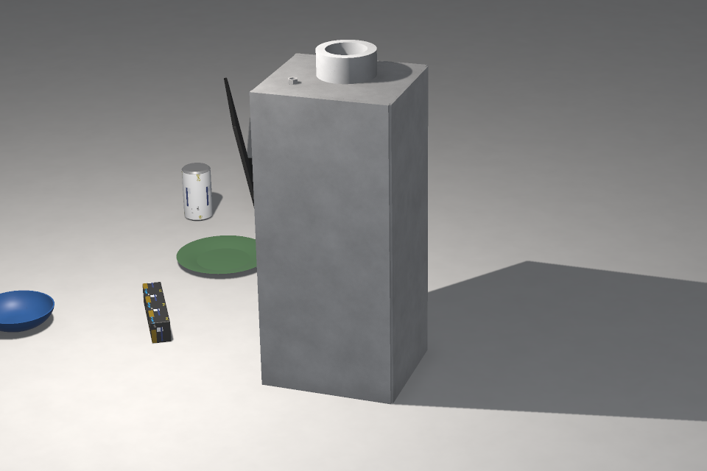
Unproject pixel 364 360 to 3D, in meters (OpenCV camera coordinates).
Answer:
(0.021, 0.229, 3.071)

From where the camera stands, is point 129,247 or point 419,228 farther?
point 129,247

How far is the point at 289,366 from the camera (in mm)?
3129

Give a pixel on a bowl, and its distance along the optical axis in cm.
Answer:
(23,310), 345.6 cm

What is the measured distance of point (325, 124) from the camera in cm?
291.0

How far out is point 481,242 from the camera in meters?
3.75

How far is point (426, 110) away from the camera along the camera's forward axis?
3073mm

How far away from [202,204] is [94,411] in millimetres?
890

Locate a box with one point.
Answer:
[156,313]

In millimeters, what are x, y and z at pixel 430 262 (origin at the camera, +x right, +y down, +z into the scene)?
(167, 58, 3658)

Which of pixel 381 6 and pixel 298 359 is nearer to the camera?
pixel 298 359

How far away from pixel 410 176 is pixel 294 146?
0.741ft

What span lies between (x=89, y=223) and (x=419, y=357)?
1.02 metres

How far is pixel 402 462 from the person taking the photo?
2902mm

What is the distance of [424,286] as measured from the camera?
3207mm

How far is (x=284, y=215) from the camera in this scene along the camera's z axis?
3006 millimetres

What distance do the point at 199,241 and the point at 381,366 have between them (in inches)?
32.11

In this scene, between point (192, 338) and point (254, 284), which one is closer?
point (192, 338)

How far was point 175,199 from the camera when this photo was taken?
157.81 inches
